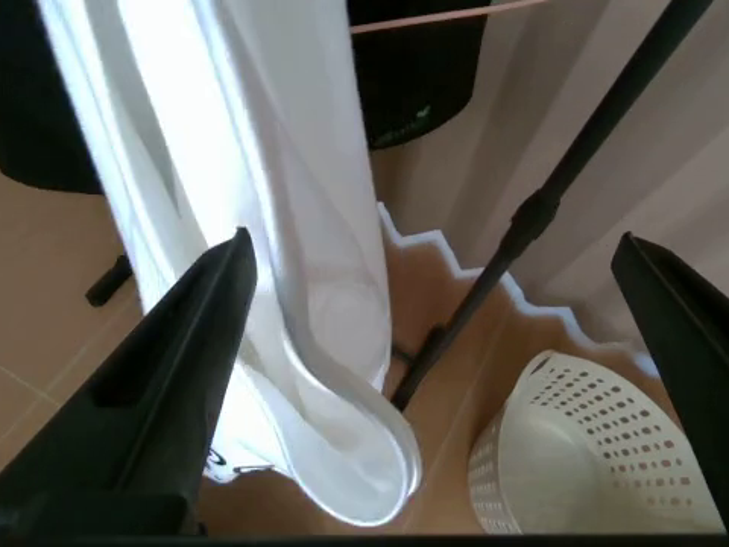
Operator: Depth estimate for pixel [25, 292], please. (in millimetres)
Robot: 1203 mm.
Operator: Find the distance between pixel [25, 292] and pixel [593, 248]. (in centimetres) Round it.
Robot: 130 cm.
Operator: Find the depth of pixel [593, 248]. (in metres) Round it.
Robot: 1.01 m.
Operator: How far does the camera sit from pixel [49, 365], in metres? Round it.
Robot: 1.14 m.
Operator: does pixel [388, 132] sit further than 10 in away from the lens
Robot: Yep.
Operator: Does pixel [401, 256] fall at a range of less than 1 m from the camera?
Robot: Nope.
